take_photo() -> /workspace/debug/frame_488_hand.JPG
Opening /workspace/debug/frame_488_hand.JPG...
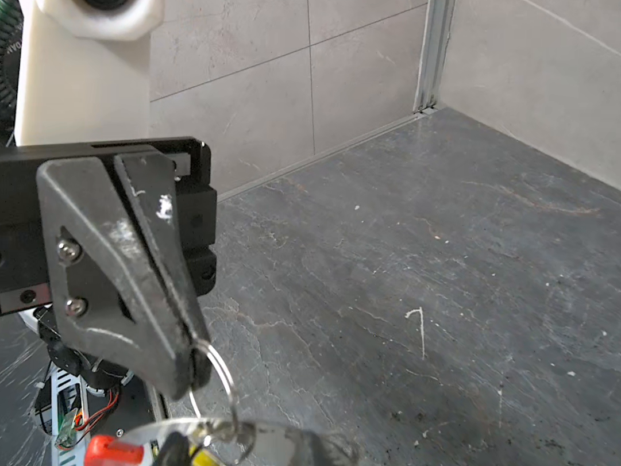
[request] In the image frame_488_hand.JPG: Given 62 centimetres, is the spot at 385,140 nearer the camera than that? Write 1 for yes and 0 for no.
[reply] 0
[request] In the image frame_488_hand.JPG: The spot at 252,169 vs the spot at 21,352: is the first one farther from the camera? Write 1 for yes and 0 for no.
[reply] 1
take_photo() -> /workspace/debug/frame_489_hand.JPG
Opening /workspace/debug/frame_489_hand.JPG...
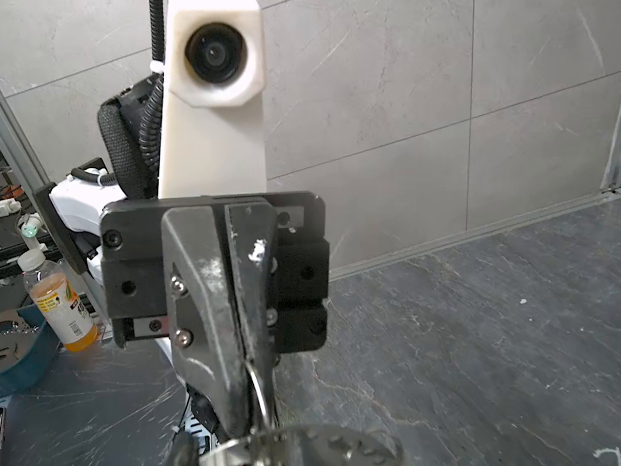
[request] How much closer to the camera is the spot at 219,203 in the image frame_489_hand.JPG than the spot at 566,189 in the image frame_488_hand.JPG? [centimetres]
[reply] 51.2
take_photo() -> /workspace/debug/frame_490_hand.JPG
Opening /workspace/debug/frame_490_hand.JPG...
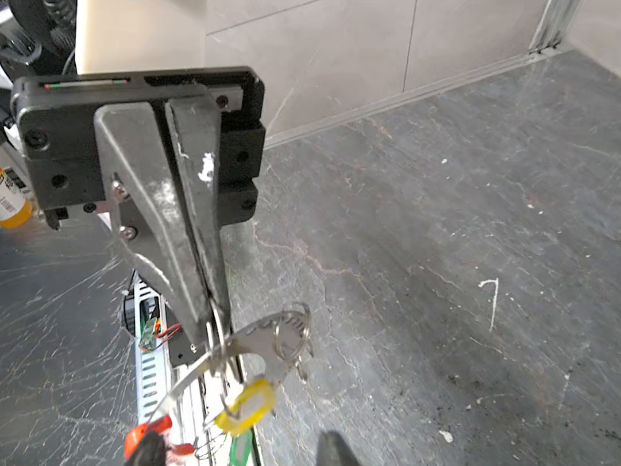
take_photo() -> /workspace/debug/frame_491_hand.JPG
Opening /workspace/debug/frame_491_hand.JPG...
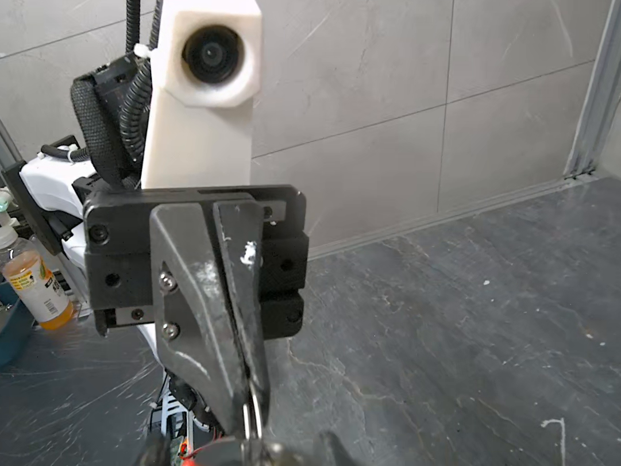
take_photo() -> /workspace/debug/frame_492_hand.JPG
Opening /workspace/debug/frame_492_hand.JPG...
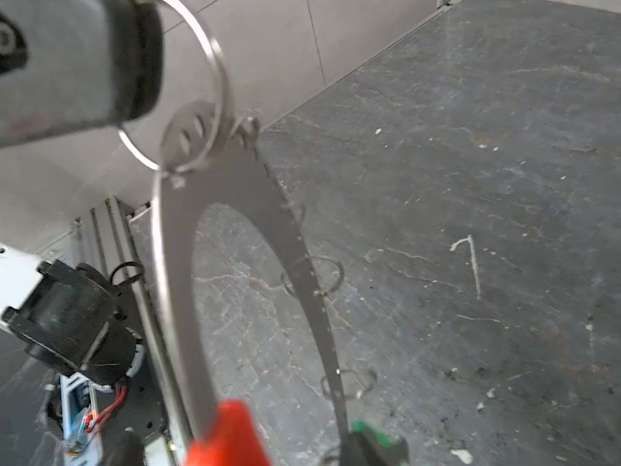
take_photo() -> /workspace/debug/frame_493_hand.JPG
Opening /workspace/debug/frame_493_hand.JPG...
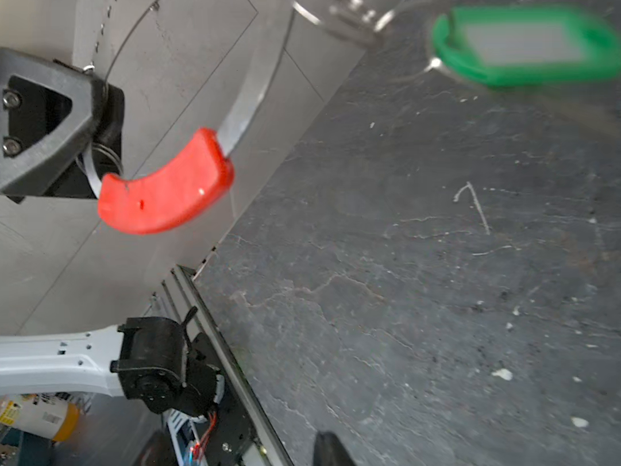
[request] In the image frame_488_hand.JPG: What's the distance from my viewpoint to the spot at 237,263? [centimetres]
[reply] 59.4
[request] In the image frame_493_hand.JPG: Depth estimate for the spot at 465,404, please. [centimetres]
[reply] 34.6
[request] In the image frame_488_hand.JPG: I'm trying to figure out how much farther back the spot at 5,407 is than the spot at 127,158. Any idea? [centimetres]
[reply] 30.7
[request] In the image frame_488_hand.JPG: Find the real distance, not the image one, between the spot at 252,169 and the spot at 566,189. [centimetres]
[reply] 52.8
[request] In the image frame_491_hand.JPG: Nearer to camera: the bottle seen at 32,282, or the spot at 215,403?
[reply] spot at 215,403
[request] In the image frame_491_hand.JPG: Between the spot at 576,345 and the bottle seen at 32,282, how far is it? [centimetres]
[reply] 80.7
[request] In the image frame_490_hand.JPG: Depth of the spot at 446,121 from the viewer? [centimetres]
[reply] 70.7
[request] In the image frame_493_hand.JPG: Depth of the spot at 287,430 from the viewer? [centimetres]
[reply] 42.4
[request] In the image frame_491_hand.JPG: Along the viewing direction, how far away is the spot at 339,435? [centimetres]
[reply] 48.7
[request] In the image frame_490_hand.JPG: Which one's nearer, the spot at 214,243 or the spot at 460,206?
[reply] spot at 214,243
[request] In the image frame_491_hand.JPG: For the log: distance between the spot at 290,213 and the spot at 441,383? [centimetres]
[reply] 42.2
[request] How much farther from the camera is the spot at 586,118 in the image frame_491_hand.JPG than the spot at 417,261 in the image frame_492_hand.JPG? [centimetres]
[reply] 40.7
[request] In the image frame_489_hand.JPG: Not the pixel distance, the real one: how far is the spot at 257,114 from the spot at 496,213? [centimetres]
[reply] 78.3
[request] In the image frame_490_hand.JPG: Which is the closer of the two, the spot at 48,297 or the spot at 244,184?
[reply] spot at 244,184
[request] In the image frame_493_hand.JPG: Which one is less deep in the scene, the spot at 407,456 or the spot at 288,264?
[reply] spot at 407,456
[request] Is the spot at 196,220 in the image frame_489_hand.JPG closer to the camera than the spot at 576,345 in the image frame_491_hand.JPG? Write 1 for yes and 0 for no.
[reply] 1
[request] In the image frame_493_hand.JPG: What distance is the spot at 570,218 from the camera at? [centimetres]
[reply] 37.9
